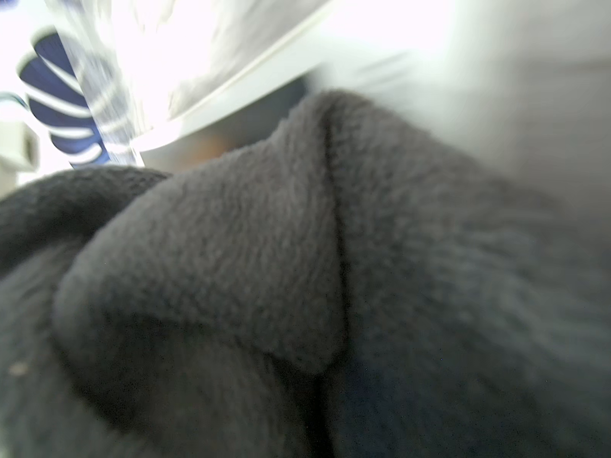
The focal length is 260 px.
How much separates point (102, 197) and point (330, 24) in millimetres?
65

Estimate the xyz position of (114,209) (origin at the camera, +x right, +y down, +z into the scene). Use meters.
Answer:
(-0.047, -0.005, 0.063)

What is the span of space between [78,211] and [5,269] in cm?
1.7

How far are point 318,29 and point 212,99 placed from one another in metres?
0.053

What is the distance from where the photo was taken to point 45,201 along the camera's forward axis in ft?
0.183

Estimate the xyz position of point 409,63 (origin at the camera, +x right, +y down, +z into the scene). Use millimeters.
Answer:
(20, -30, 50)

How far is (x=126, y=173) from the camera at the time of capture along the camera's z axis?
0.065 metres

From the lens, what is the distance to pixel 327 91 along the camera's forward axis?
6.2 cm

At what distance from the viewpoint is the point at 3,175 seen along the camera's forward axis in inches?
7.44

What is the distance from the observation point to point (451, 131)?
5.3 cm

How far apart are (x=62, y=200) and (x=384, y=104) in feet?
0.251

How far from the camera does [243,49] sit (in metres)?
0.076

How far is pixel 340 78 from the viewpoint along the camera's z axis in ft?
0.198

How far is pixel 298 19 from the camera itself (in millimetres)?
61

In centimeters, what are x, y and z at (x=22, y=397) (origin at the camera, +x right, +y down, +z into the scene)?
(-5.7, 3.2, 5.1)

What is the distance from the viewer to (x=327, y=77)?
0.204ft
